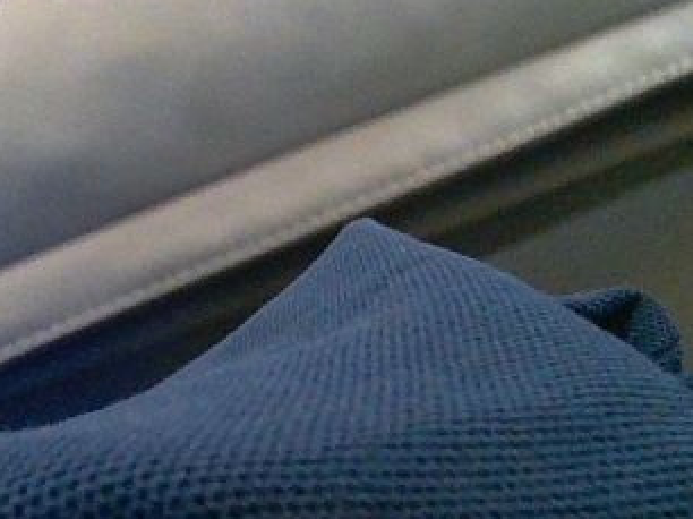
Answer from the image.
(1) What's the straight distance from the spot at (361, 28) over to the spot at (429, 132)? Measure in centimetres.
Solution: 3.7 centimetres
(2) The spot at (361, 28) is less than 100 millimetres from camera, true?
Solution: nope
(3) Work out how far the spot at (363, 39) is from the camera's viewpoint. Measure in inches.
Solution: 10.4 inches
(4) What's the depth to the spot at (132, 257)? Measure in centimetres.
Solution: 24.5 centimetres
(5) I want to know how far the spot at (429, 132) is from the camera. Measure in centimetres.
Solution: 25.7 centimetres
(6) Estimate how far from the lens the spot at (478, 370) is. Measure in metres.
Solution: 0.072 metres
